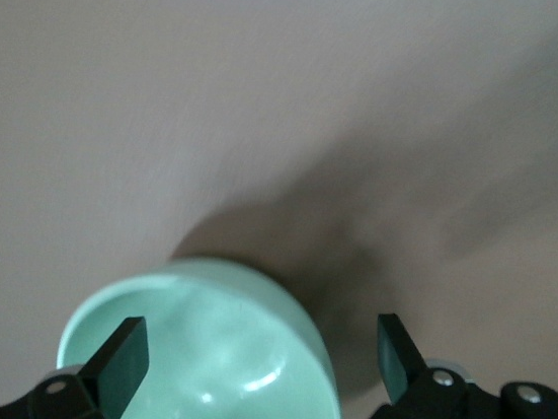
Prompt: How far the fingers are from the green bowl seen at [237, 350], in inches? Leave out the unit.
Response: 2.6

